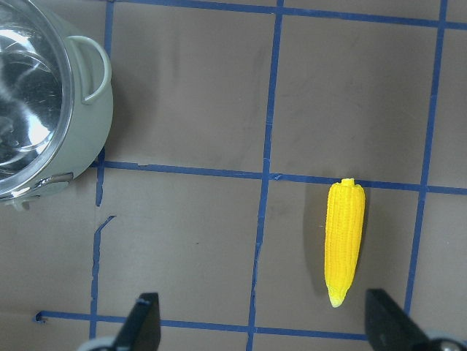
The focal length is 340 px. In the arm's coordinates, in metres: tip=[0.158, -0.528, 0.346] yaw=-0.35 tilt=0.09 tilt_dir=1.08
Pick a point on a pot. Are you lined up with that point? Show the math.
Pot: pixel (46, 94)
Spot straight below the gripper: (242, 211)
Offset right in the image ≈ -0.256 m
Offset up in the image ≈ 0.166 m
Image right, in the arm's axes = (cos(yaw), sin(yaw)) = (cos(-0.35), sin(-0.35)) = (0.939, -0.343)
Image up, in the arm's axes = (-sin(yaw), cos(yaw)) = (0.343, 0.939)
Move = offset right × image right + offset up × image up = -0.256 × (0.939, -0.343) + 0.166 × (0.343, 0.939) = (-0.183, 0.244) m
Goal = tip + move = (0.158, -0.528) + (-0.183, 0.244) = (-0.025, -0.284) m
Length of the move = √((-0.183)² + 0.244²) = 0.305 m
Lined up (within 0.02 m)? 0.305 ≥ 0.02, so no
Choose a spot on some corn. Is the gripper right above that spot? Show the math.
Corn: pixel (346, 197)
Spot straight below the gripper: (242, 211)
Offset right in the image ≈ 0.139 m
Offset up in the image ≈ 0.020 m
Image right, in the arm's axes = (cos(yaw), sin(yaw)) = (cos(-0.35), sin(-0.35)) = (0.939, -0.343)
Image up, in the arm's axes = (-sin(yaw), cos(yaw)) = (0.343, 0.939)
Move = offset right × image right + offset up × image up = 0.139 × (0.939, -0.343) + 0.020 × (0.343, 0.939) = (0.137, -0.029) m
Goal = tip + move = (0.158, -0.528) + (0.137, -0.029) = (0.295, -0.557) m
Length of the move = √(0.137² + (-0.029)²) = 0.140 m
Lined up (within 0.02 m)? 0.140 ≥ 0.02, so no
